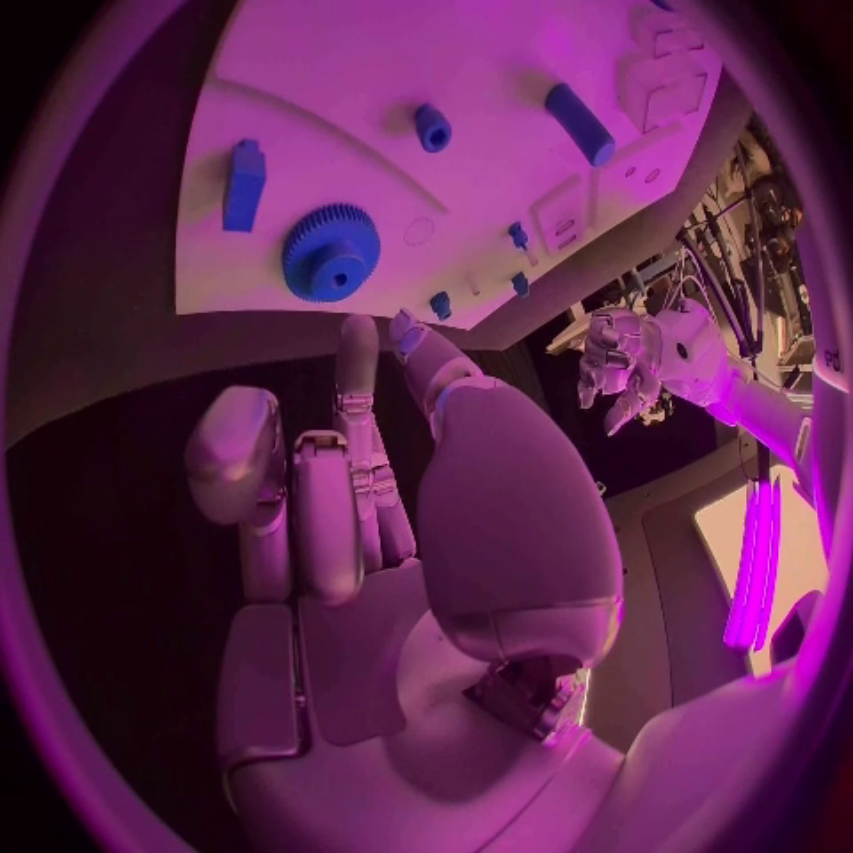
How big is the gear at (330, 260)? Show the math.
Real size: about 4.5 cm
Edges: (330, 205), (330, 301)
Size in the image = 301 - 205 = 96 px
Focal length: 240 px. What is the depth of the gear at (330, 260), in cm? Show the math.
Depth = focal length * real size / size in the image = 240 * 4.5 / 96 = 11.2 cm
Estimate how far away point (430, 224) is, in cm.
14.3
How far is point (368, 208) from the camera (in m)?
0.110
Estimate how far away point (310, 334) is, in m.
0.197
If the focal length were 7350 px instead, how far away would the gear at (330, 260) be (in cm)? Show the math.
Depth = focal length * real size / size in the image = 7350 * 4.5 / 96 = 344.5 cm
